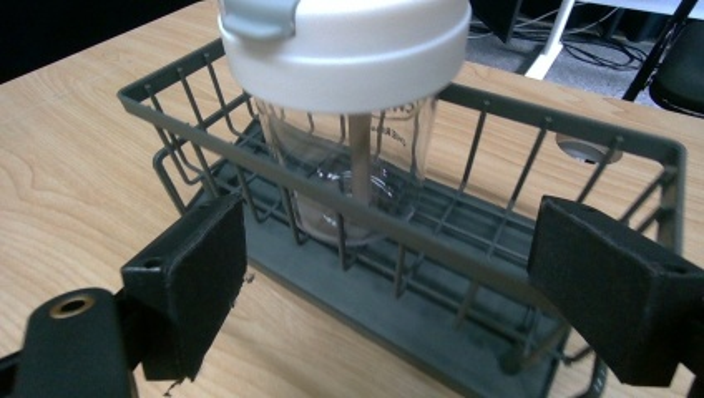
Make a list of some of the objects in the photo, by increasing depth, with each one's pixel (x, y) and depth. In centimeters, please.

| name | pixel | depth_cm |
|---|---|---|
| gray wire basket | [447, 291] | 18.4 |
| black office chair | [673, 73] | 67.7 |

